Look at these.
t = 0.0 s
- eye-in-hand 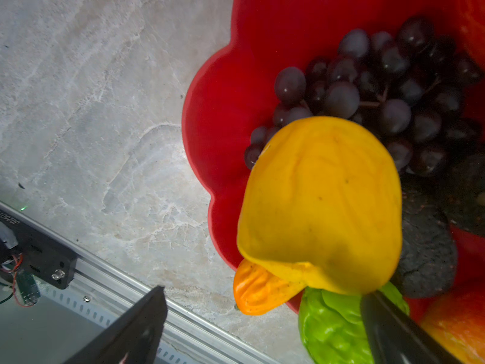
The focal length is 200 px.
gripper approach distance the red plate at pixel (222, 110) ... 0.08 meters.
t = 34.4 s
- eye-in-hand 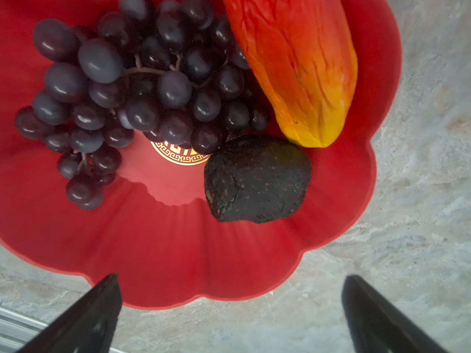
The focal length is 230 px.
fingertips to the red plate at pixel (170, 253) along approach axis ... 0.08 meters.
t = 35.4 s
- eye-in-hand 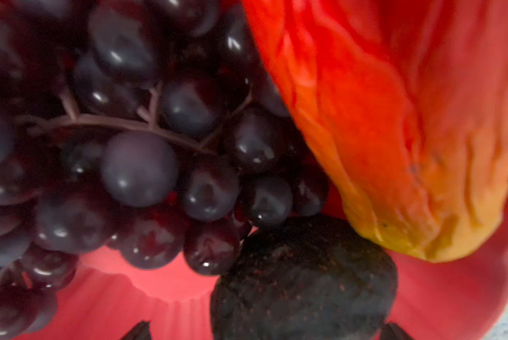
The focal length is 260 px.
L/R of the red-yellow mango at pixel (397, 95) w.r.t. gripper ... Right.
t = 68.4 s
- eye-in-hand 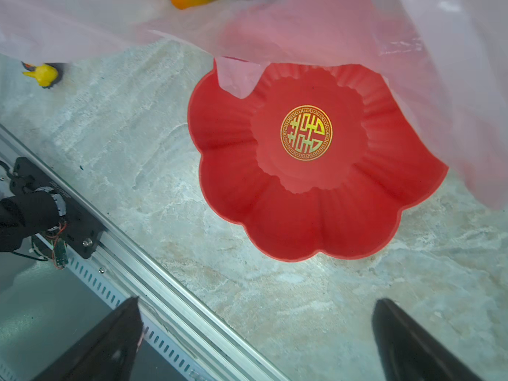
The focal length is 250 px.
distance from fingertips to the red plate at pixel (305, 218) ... 0.21 meters.
